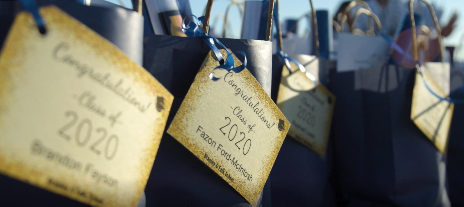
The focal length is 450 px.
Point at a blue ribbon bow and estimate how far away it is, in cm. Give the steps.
Location: (293, 60)
Edges: (273, 15), (314, 88)
Apparent span = √((314 − 273)² + (88 − 15)²) = 84 px
Physical span ≈ 8.4 cm
Depth = focal length × physical span ÷ apparent span = 450 × 8.4 ÷ 84 = 45.0 cm
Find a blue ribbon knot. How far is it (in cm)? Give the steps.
Location: (212, 44)
Edges: (184, 18), (238, 72)
Apparent span = √((238 − 184)² + (72 − 18)²) = 76 px
Physical span ≈ 5.9 cm
Depth = focal length × physical span ÷ apparent span = 450 × 5.9 ÷ 76 = 34.9 cm
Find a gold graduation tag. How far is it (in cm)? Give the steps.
Location: (306, 109)
Edges: (291, 62), (324, 155)
Apparent span = √((324 − 291)² + (155 − 62)²) = 99 px
Physical span ≈ 10.2 cm
Depth = focal length × physical span ÷ apparent span = 450 × 10.2 ÷ 99 = 46.4 cm
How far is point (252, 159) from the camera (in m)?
0.360
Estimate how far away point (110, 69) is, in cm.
29.1
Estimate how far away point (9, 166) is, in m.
0.264
